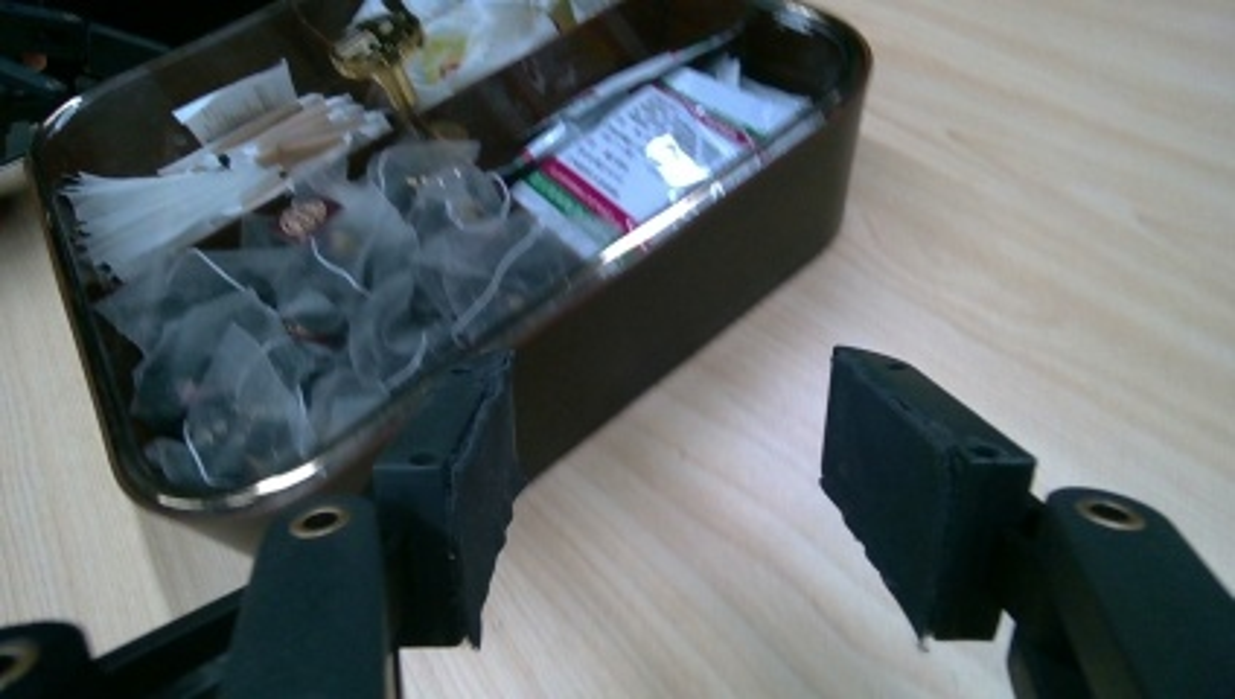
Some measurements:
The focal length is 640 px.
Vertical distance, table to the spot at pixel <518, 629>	0 millimeters
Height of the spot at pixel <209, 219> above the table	56 millimeters
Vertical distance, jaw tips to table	89 millimeters
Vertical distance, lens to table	184 millimeters
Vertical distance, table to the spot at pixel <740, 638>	0 millimeters
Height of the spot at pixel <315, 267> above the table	59 millimeters
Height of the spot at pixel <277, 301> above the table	56 millimeters
